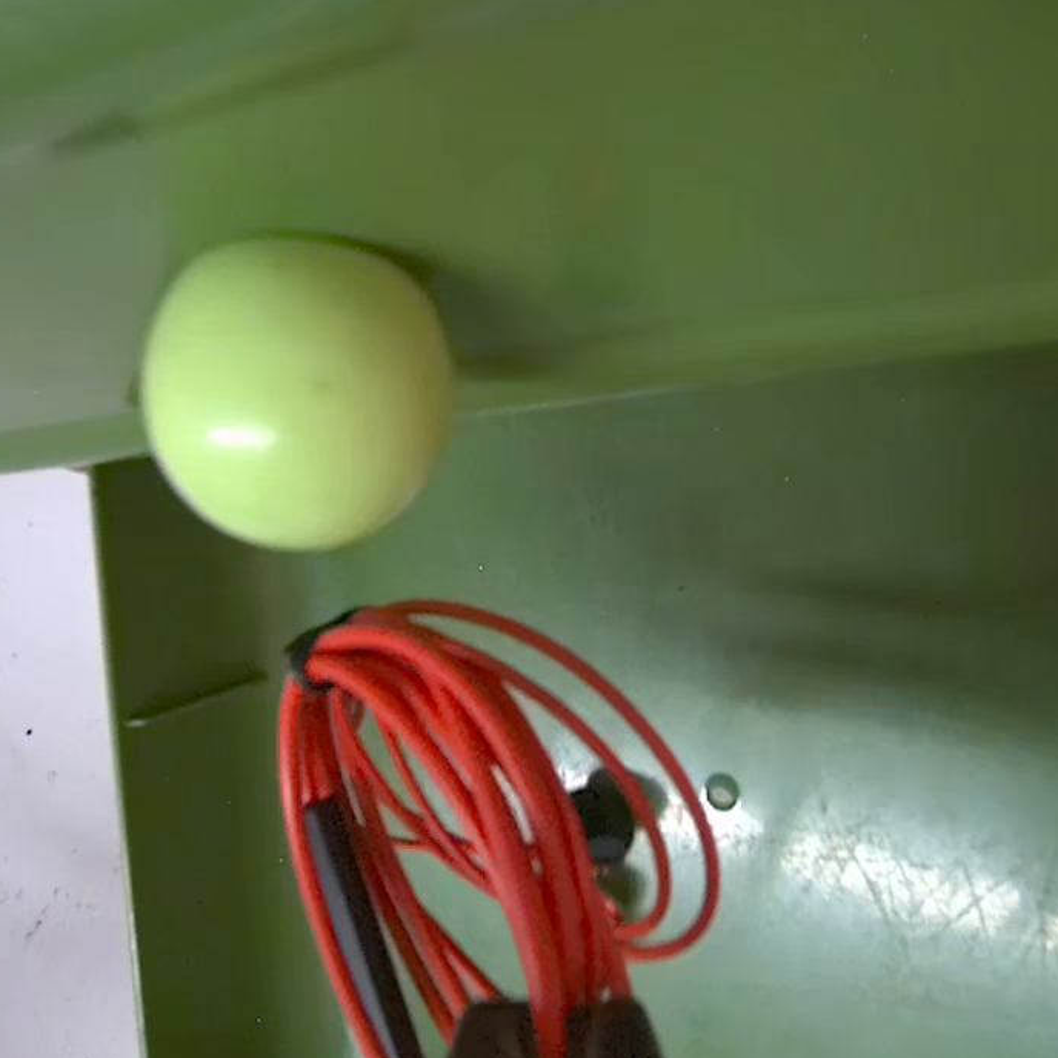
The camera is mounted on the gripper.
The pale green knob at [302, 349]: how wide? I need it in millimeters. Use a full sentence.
A grasp on the pale green knob at [302, 349] requires a jaw opening of about 22 mm.
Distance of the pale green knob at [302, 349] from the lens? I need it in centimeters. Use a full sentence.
The pale green knob at [302, 349] is at a depth of 7.1 cm.
